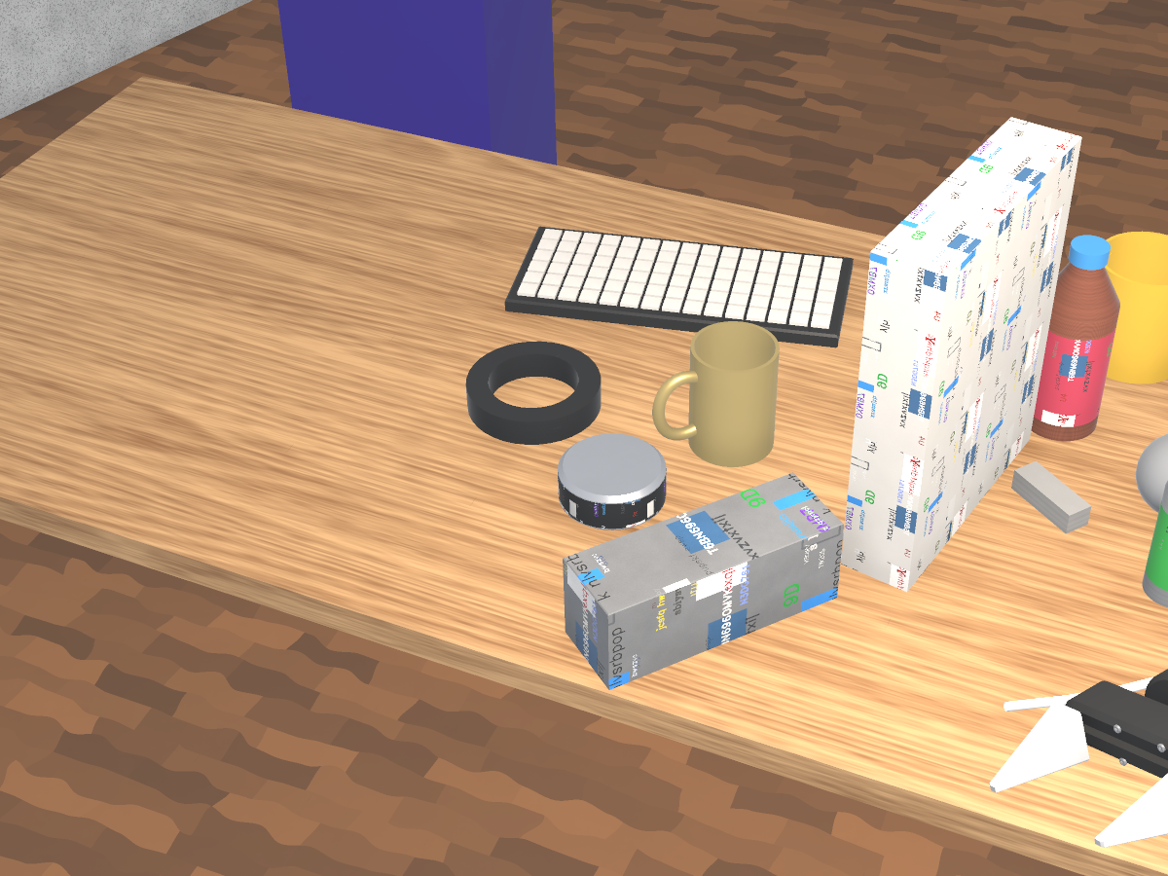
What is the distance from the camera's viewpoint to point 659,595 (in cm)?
122.1

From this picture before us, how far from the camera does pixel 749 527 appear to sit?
1.273m

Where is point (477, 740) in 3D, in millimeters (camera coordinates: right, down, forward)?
(-130, 368, 2175)

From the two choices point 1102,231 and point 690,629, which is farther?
point 1102,231

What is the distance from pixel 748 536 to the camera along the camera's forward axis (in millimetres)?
1265

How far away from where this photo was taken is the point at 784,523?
1.276 m

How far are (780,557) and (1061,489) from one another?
266 millimetres

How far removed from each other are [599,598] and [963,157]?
2242mm

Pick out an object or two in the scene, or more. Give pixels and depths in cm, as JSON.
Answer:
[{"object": "box", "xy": [701, 579], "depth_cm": 123.2}, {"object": "mug", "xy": [1140, 307], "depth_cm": 147.4}]

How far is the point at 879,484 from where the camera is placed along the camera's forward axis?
1.282 meters

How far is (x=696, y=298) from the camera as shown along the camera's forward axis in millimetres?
1604

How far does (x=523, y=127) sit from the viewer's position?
8.922ft

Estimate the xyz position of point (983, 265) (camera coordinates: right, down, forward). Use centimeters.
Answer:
(26.9, -11.6, 120.3)

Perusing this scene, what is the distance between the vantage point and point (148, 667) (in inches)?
89.88

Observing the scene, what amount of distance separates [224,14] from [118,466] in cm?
254.5

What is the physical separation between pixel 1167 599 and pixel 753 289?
484 mm

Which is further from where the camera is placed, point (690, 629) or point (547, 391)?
point (547, 391)

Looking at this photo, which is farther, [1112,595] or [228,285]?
[228,285]
